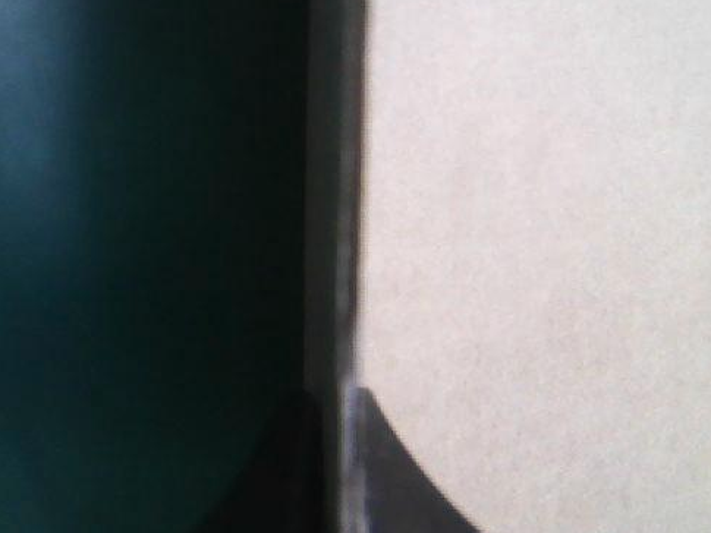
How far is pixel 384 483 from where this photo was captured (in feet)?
0.285

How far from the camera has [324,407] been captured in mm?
109

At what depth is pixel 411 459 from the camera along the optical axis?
94 millimetres

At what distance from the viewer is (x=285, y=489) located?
86 millimetres

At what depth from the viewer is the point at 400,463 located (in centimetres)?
9.2
